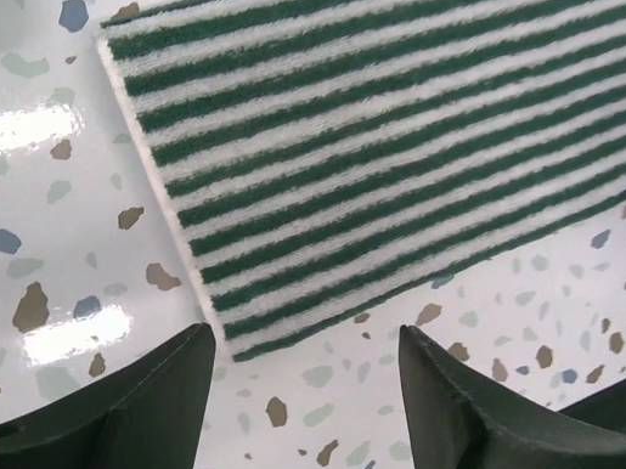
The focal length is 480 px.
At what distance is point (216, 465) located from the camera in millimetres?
282

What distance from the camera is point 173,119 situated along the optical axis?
25.0cm

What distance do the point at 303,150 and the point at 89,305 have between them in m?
0.142

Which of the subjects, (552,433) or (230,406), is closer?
(552,433)

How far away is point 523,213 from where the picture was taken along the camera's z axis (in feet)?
1.047

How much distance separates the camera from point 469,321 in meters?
0.319

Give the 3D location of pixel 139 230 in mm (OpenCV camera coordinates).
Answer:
(-91, -2, 252)

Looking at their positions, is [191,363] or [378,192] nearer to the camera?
[191,363]

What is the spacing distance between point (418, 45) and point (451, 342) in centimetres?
19.1

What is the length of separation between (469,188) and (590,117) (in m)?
0.107

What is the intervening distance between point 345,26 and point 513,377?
0.869ft

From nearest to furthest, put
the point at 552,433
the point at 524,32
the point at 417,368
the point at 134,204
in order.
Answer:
the point at 552,433 → the point at 417,368 → the point at 134,204 → the point at 524,32

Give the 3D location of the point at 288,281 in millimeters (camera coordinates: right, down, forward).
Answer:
(-14, 28, 279)

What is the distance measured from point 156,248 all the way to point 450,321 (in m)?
0.193

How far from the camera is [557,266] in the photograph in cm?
33.5

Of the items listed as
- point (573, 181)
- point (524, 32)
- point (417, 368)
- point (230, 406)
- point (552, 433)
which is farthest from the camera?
point (573, 181)

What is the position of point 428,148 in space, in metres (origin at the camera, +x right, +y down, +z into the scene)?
(0.071, -0.053, 0.293)

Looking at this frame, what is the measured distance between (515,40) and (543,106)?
4.7 cm

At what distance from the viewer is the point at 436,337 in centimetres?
31.4

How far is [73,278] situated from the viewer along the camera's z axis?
0.246 m

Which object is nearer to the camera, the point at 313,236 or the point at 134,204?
the point at 134,204

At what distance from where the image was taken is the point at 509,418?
7.4 cm

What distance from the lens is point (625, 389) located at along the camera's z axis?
370 millimetres
